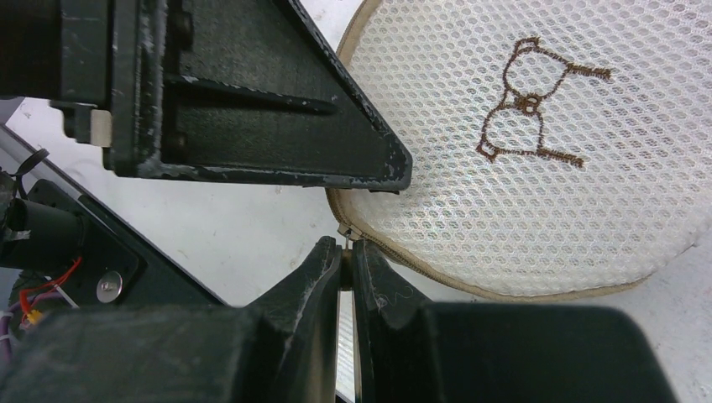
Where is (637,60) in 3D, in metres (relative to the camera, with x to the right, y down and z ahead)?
(0.107, -0.053, 0.136)

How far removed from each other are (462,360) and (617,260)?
0.430 ft

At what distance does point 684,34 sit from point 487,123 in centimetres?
7.5

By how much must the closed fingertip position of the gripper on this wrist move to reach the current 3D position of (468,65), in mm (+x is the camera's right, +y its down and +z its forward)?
(52, -75, 4)

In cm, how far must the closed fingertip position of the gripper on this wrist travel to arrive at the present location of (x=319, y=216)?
16.6

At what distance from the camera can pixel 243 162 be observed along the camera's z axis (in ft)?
0.344

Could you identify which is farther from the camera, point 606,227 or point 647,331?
point 647,331

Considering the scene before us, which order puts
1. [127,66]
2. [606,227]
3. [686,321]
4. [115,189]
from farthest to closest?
[115,189] > [686,321] > [606,227] > [127,66]

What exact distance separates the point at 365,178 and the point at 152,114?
6.6 cm

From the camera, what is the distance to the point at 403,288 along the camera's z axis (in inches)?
3.56

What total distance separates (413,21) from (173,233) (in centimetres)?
29.9

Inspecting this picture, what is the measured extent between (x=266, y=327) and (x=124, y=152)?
0.066 m

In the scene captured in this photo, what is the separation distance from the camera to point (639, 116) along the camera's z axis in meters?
0.133

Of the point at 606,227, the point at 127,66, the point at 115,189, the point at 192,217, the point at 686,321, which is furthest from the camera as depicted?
the point at 115,189

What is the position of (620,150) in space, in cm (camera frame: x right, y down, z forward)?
(9.9, -1.9, 13.3)

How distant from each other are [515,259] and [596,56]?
86mm

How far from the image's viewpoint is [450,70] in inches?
6.10

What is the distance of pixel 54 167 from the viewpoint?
43.9cm

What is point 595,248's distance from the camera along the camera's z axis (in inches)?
5.19

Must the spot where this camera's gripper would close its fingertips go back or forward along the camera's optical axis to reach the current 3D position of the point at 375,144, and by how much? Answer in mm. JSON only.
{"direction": "back", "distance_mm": 24}

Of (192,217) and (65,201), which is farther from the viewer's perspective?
(65,201)

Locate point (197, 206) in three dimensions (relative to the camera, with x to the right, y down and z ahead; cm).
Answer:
(-15.2, 0.6, 35.4)

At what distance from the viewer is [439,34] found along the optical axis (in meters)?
0.159

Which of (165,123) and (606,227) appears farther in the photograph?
(606,227)

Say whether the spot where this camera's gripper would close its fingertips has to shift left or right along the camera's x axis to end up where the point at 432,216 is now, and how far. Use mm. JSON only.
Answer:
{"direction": "right", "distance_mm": 35}

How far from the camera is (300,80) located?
0.364ft

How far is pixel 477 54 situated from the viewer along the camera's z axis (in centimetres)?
15.3
